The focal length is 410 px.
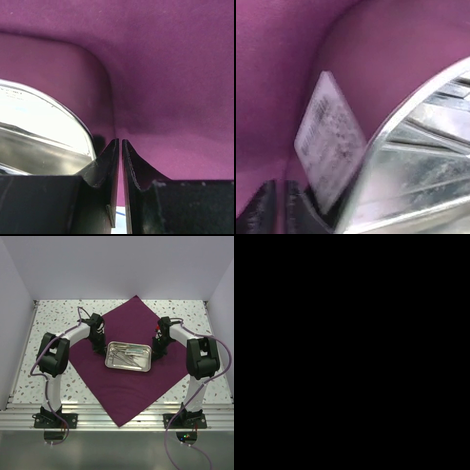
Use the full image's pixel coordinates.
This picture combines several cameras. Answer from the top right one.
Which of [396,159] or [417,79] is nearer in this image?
[417,79]

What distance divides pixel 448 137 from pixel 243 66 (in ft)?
0.354

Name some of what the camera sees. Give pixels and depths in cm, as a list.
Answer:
- small white sticker (328, 139): 11.7 cm

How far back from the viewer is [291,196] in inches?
4.77

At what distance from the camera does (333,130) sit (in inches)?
4.48

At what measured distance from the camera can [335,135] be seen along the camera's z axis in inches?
4.44

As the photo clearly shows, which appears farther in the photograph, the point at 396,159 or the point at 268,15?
the point at 396,159

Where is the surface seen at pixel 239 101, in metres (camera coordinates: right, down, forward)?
(-0.036, -0.005, 0.127)

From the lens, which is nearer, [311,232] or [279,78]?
[311,232]

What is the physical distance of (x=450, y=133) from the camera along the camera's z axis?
7.50 inches

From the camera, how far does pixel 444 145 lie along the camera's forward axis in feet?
0.640

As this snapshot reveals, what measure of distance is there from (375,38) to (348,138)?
1.08 inches

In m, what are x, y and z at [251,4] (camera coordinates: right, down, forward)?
(-0.027, -0.030, 0.107)

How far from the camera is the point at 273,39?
0.386 feet

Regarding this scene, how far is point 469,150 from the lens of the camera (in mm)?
207

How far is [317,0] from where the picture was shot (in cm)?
11.6
